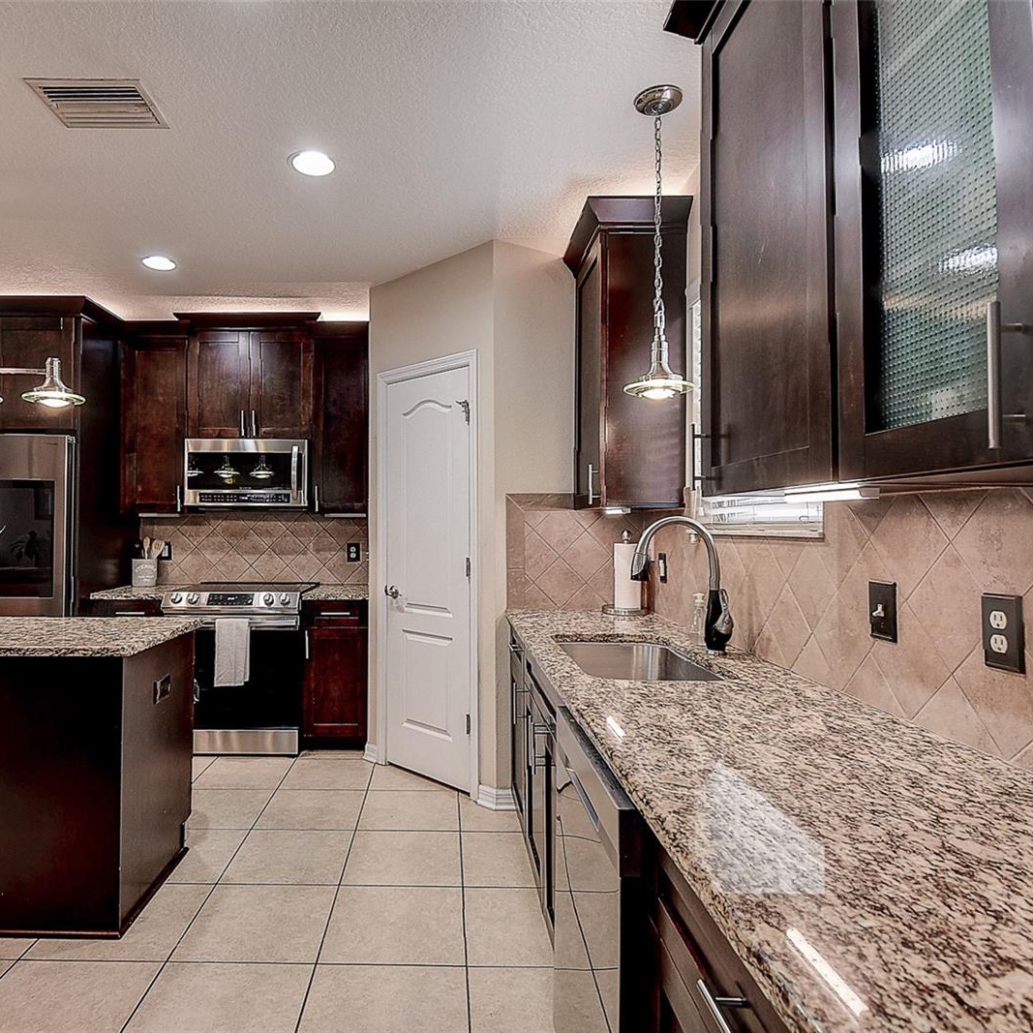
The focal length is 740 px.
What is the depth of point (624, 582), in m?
3.269
